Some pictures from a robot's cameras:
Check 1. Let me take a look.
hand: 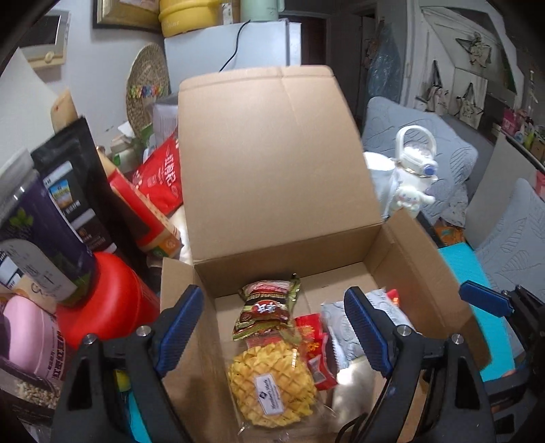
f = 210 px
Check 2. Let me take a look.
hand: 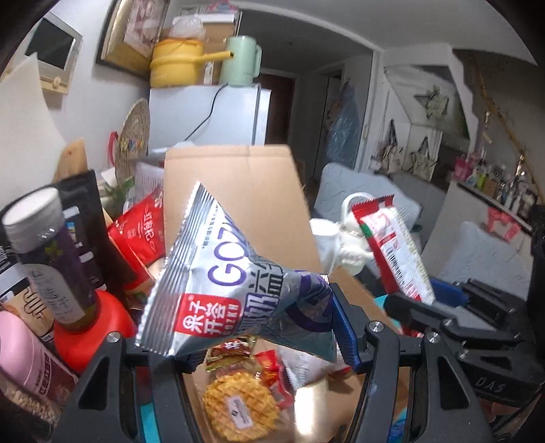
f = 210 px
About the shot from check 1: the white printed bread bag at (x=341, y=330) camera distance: 0.178m
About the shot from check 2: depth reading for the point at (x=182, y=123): 0.705m
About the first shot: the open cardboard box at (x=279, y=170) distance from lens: 0.224m
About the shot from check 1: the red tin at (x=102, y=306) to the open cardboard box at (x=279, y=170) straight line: 0.216m
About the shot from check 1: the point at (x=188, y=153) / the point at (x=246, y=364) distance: 0.231m
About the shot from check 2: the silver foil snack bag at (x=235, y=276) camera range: 0.064m
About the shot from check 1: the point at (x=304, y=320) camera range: 0.205m
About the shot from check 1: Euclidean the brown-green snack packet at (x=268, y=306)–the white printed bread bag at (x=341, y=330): 0.076m
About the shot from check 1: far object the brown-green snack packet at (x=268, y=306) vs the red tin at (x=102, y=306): the brown-green snack packet
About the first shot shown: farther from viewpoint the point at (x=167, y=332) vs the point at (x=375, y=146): the point at (x=375, y=146)
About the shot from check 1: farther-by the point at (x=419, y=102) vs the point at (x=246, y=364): 1.008m
